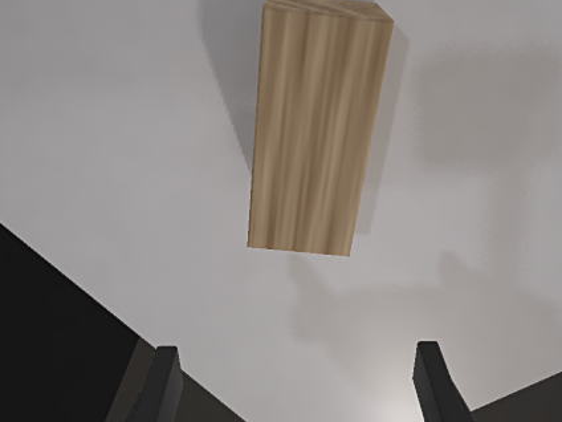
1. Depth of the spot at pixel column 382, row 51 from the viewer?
152mm
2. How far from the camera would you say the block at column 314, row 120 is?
165mm
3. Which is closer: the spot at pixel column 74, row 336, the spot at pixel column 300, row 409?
the spot at pixel column 300, row 409
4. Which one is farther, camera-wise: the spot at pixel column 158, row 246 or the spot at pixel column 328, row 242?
the spot at pixel column 158, row 246
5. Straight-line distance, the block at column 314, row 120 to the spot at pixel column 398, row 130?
64mm
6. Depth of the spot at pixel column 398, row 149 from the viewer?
218mm
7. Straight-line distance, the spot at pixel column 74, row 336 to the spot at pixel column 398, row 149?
610mm
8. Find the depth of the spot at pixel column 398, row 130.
214mm
